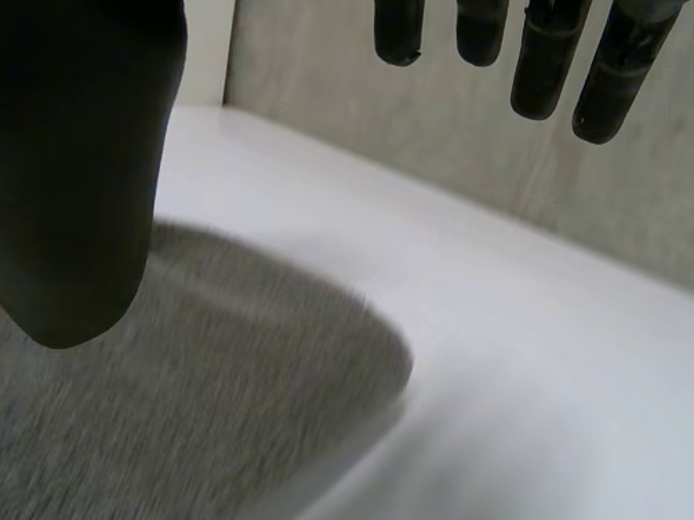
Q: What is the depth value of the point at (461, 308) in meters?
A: 0.461 metres
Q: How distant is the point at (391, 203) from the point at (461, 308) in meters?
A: 0.242 metres
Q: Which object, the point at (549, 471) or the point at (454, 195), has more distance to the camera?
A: the point at (454, 195)
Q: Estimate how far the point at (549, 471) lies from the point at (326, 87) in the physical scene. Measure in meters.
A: 0.684 metres
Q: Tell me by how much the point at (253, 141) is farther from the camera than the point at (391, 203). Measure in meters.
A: 0.120 metres
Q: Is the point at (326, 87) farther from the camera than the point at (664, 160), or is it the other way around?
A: the point at (326, 87)
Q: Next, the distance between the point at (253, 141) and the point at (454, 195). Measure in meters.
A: 0.299 metres
